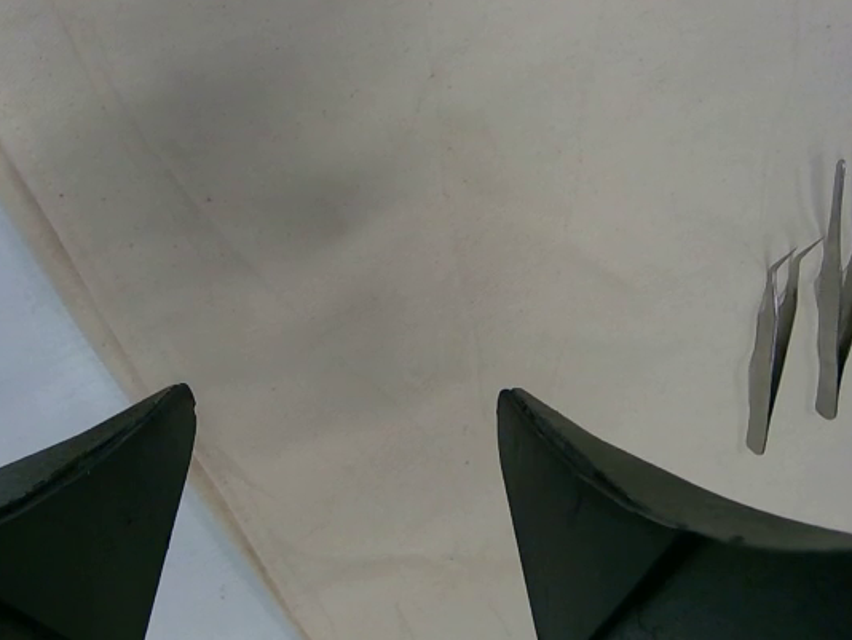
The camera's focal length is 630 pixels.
1. If the end effector travels 73 millimeters straight along where it's pointed, does it stop short of the thin metal tweezers at x=841, y=288? Yes or no?
yes
2. Is the thin metal tweezers at x=841, y=288 on the left or right of the gripper as seen in the photo?
right
